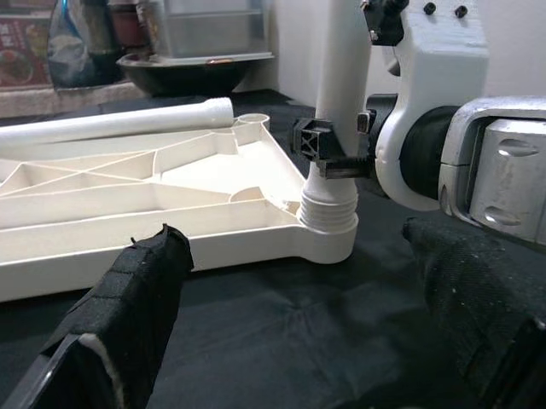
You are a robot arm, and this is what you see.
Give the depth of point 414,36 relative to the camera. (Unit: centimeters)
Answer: 15.9 centimeters
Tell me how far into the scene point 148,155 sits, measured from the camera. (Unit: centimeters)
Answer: 44.9 centimeters
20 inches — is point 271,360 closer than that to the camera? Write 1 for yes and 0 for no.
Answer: 1
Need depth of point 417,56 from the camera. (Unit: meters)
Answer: 0.159 meters
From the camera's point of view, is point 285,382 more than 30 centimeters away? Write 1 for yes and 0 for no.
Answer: 0
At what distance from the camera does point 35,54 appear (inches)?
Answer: 37.4 inches
